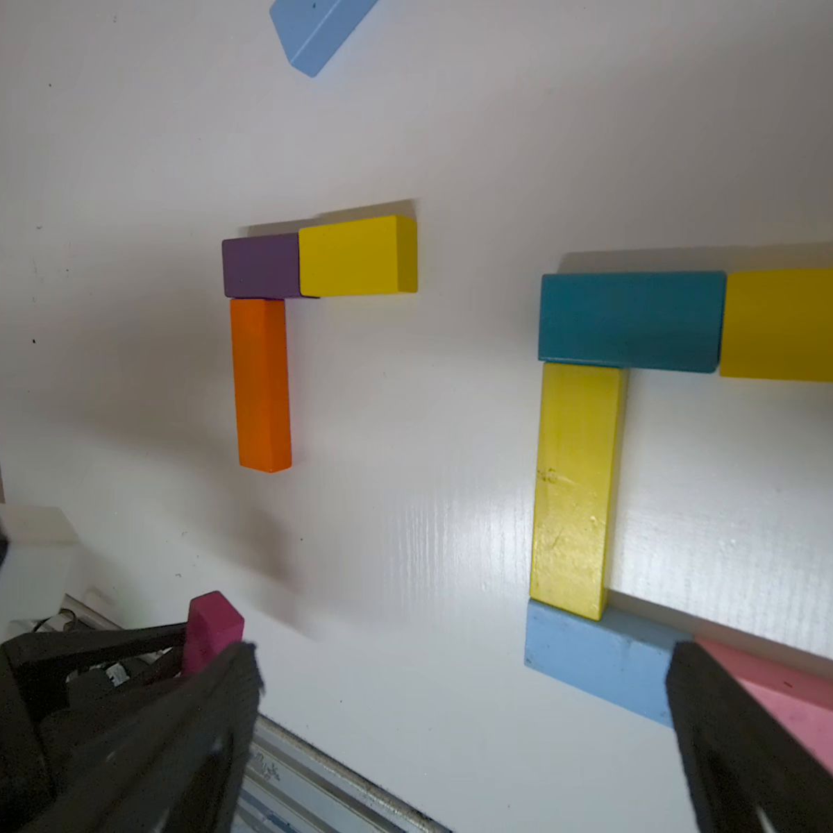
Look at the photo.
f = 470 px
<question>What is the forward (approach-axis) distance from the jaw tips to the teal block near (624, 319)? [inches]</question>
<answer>3.6 in</answer>
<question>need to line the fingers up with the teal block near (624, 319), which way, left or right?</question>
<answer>right</answer>
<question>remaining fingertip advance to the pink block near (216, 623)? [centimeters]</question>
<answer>11.0 cm</answer>
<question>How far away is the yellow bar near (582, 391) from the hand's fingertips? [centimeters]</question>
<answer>10.4 cm</answer>
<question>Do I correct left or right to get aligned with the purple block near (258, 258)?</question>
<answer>left</answer>
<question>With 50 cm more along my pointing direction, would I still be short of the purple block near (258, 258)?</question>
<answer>no</answer>
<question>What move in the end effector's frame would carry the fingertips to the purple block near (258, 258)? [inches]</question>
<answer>left 4.1 in, then up 1.8 in, then forward 7.3 in</answer>
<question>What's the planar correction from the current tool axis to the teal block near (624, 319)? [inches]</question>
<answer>right 2.2 in, then up 1.7 in</answer>
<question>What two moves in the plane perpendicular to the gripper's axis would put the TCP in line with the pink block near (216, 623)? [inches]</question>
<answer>left 5.0 in, then down 4.5 in</answer>
